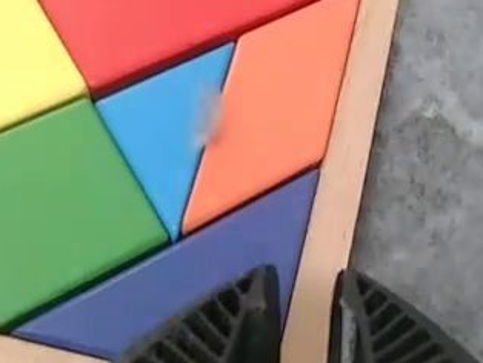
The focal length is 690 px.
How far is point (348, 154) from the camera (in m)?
0.154
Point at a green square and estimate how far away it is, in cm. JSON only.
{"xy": [42, 208], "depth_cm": 13.5}
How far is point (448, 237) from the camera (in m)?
0.160
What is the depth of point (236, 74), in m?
0.154
